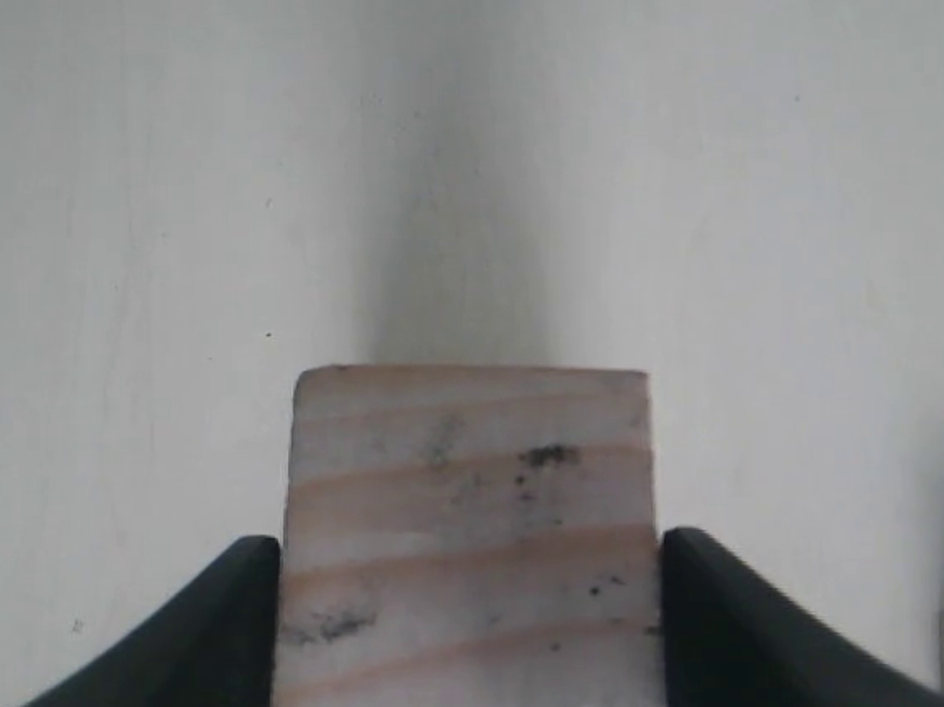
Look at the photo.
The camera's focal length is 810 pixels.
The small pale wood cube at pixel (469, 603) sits 4 inches from the camera.
